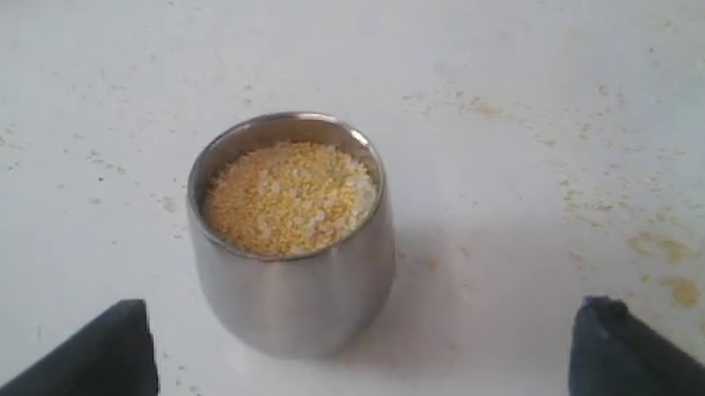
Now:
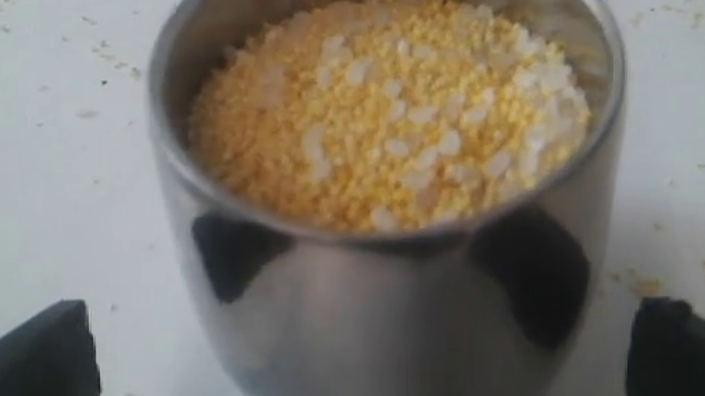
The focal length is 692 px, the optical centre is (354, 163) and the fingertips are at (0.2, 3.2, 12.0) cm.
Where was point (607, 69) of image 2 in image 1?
[379, 176]
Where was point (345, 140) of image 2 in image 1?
[275, 218]
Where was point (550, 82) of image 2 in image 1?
[360, 184]
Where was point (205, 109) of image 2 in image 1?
[209, 210]
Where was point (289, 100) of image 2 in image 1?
[248, 202]
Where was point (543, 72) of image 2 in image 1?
[357, 179]
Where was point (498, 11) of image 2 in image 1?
[337, 148]
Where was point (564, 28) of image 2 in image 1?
[366, 155]
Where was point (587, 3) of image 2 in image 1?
[370, 150]
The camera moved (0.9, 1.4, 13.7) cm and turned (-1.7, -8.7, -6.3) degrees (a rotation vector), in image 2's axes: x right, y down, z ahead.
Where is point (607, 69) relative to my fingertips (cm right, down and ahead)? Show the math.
Same point in image 1: (379, 176)
Lens distortion: small
Without the rotation = (379, 176) rotated by (1.7, 8.7, 6.3) degrees = (485, 164)
Parallax in x = 485 − 607 = -122 px
Pixels from centre = 485 − 354 = 131 px
Depth = (focal length × move right − pixels from centre × move ahead) / parallax = (692 × 0.9 − 131 × 13.7) / (-122) = (622.8 − 1794.7) / (-122) = -1171.9 / (-122) = 9.6 cm
Right of the camera = (x − centre x) × depth / focal length = (607 − 354) × 9.6 / 692 = 3.5 cm
Down from the camera = (y − centre y) × depth / focal length = (69 − 163) × 9.6 / 692 = -1.3 cm
From the fingertips = (right, down, depth) − fingertips = (3.5, -1.3, 9.6) − (0.2, 3.2, 12.0) = (3.3, -4.5, -2.4) cm
If I closed now, would that point be between the fingertips? no
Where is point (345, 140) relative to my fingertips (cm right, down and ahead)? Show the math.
Same point in image 1: (275, 218)
Lens distortion: small
Without the rotation = (275, 218) rotated by (1.7, 8.7, 6.3) degrees = (376, 194)
Parallax in y = 194 − 140 = 54 px
Pixels from centre = 194 − 163 = 31 px
Depth = (focal length × move down − pixels from centre × move ahead) / parallax = (692 × 1.4 − 31 × 13.7) / 54 = (968.8 − 424.7) / 54 = 544.1 / 54 = 10.1 cm
Right of the camera = (x − centre x) × depth / focal length = (345 − 354) × 10.1 / 692 = -0.1 cm
Down from the camera = (y − centre y) × depth / focal length = (140 − 163) × 10.1 / 692 = -0.3 cm
From the fingertips = (right, down, depth) − fingertips = (-0.1, -0.3, 10.1) − (0.2, 3.2, 12.0) = (-0.3, -3.5, -1.9) cm
If I closed now, would that point be between the fingertips? no
